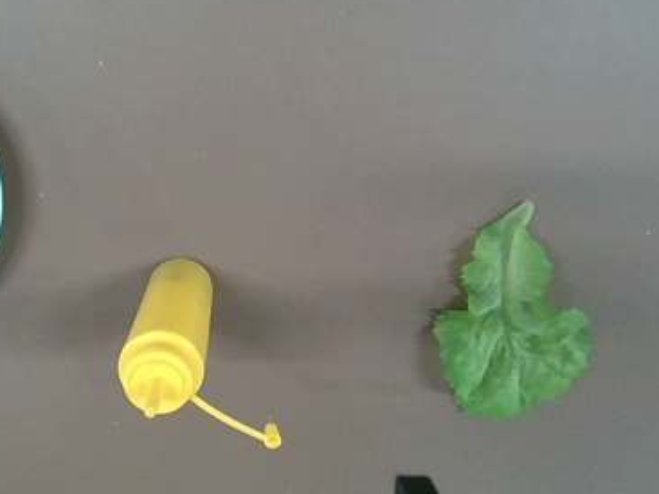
Wiping the photo from its right edge toward its left edge, which gets reached sooner, the leaf or the yellow squeeze bottle located at [162, 356]?
The leaf.

Reading the camera's view from left to right, is the gripper reached after the leaf?
No.

Taking x to grow rightward, would the offset dx = x_object - x_centre for the yellow squeeze bottle located at [162, 356] be positive or negative?
Negative.

